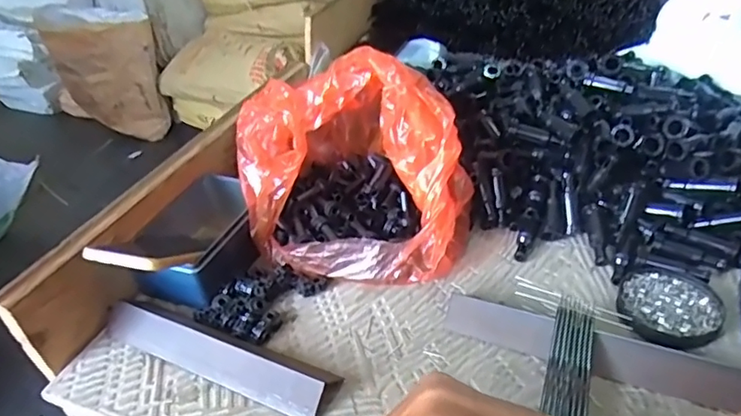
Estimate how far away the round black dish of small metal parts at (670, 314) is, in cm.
50.5
